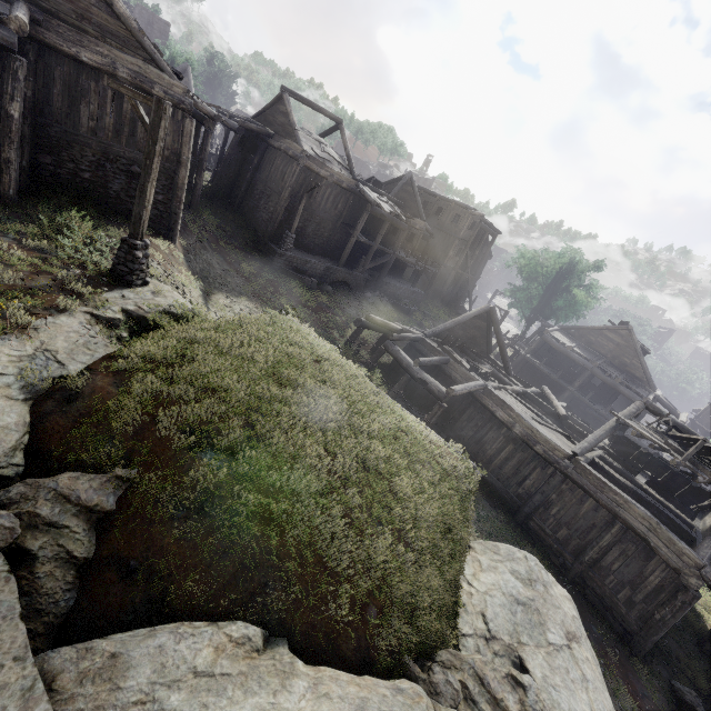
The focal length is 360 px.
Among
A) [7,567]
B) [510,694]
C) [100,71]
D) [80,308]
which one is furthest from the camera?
[100,71]

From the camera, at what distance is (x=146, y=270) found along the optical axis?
1058 centimetres

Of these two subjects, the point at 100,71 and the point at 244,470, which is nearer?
the point at 244,470

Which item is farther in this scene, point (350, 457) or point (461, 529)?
point (461, 529)

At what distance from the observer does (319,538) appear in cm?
605

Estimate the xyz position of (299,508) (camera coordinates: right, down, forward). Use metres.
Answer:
(-0.98, 2.67, 6.21)

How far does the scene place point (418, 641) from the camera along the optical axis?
245 inches

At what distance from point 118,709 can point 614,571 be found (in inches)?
601

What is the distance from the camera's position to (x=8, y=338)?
6.60 metres

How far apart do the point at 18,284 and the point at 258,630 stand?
8686 millimetres

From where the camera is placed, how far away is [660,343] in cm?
7712

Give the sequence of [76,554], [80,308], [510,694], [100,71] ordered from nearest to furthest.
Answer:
[76,554] < [510,694] < [80,308] < [100,71]

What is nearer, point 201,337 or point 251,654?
point 251,654

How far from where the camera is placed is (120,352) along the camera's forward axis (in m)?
7.85

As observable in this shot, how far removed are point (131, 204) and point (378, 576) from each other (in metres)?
16.1

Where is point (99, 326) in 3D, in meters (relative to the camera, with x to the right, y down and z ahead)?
(-6.08, -0.70, 8.44)

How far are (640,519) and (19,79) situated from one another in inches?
930

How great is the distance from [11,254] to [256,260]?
14.5 m

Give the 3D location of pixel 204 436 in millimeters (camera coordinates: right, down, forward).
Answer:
(-2771, 1482, 6543)

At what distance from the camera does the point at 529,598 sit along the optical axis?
9.79 m

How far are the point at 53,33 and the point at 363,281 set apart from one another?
2037cm

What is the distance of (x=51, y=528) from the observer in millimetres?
4926

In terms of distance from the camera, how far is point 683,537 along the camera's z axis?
13.2 m
